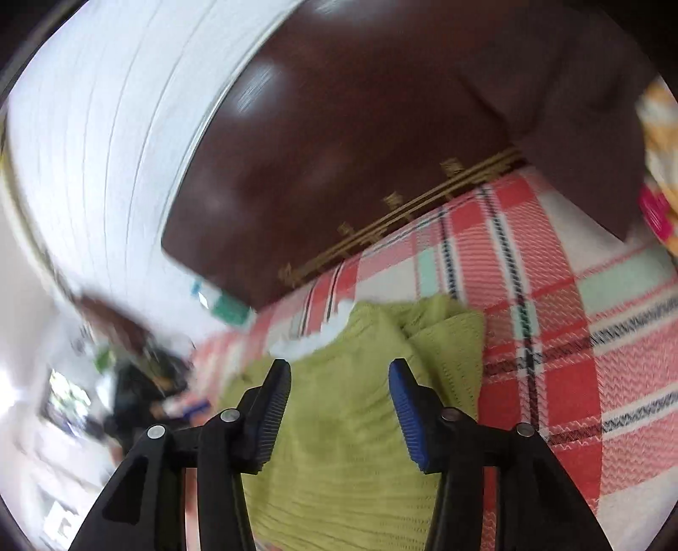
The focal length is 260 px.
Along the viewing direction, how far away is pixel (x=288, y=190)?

279mm.

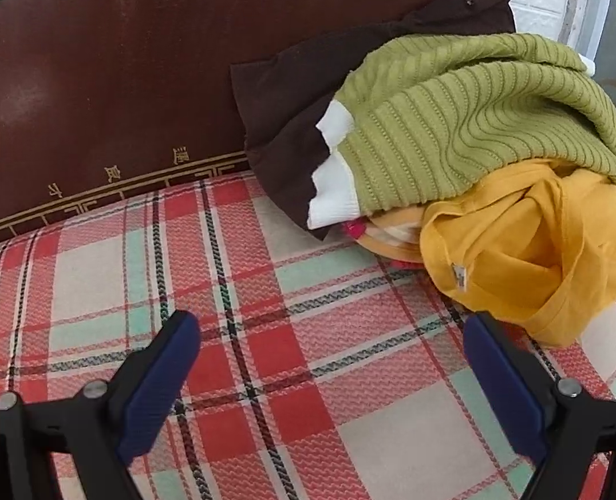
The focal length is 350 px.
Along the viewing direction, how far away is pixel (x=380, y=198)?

205mm.

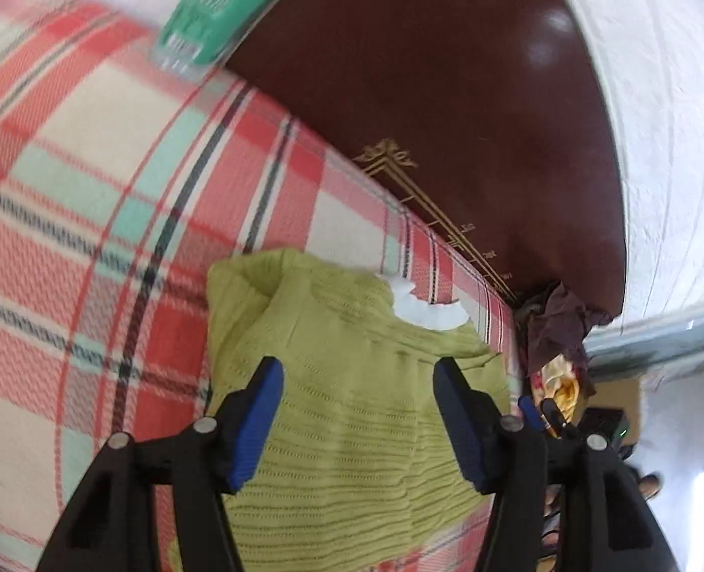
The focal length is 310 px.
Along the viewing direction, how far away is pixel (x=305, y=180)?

225mm.

